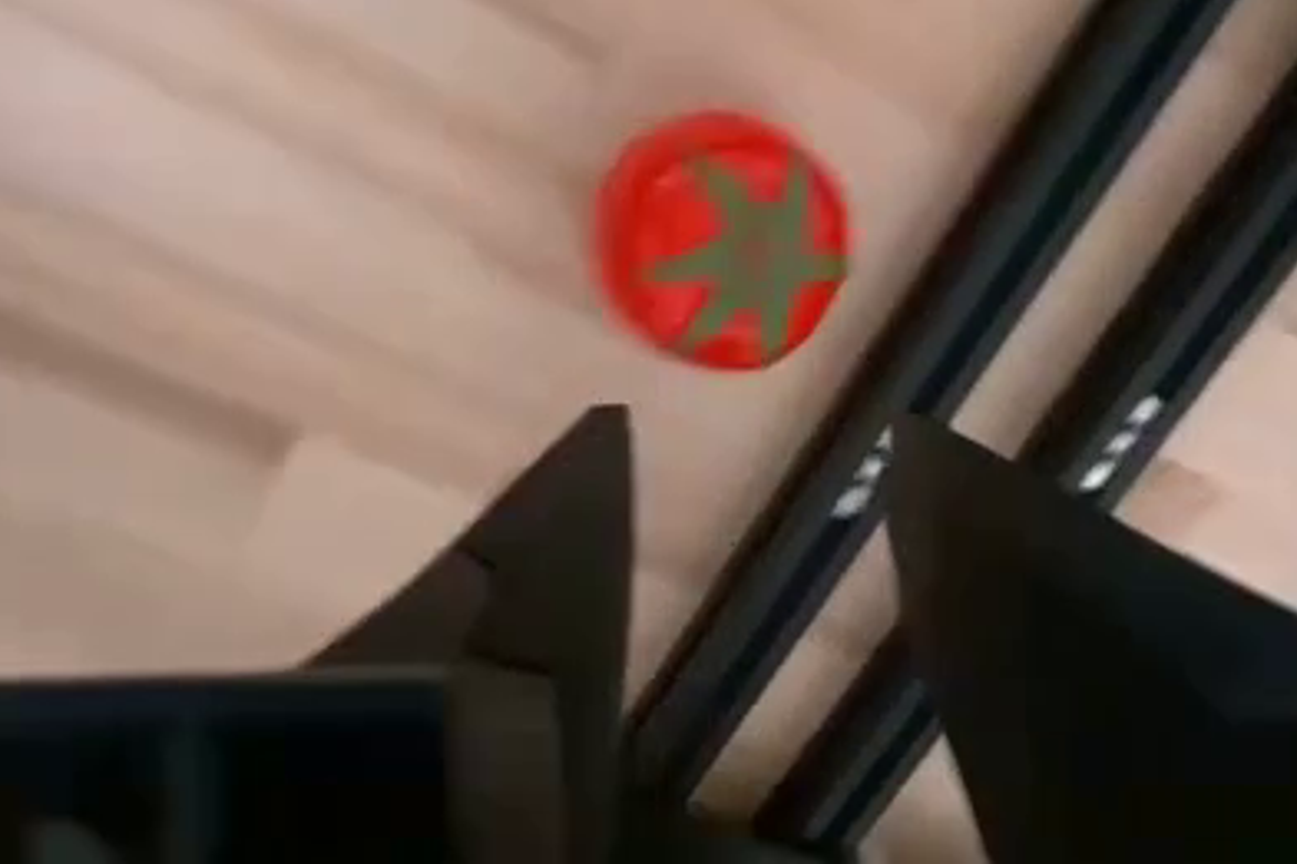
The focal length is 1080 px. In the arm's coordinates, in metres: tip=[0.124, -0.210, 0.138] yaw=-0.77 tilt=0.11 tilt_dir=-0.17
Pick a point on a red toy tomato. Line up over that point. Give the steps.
Red toy tomato: pixel (716, 213)
Going straight down, the gripper lands at: (651, 211)
Error right in the image: about 0.013 m
Error up in the image: about 0.000 m
Image right, in the arm's axes = (cos(yaw), sin(yaw)) = (cos(-0.77), sin(-0.77)) = (0.718, -0.696)
Image up, in the arm's axes = (-sin(yaw), cos(yaw)) = (0.696, 0.718)
Move = error right * image right + error up * image up = 0.013 * (0.718, -0.696) + 0.000 * (0.696, 0.718) = (0.009, -0.009) m
Target = tip + move = (0.124, -0.210) + (0.009, -0.009) = (0.133, -0.219) m
Length of the move = sqrt(0.009^2 + (-0.009)^2) = 0.013 m
Lined up before the move (within 0.02 m)? 0.013 < 0.02, so yes
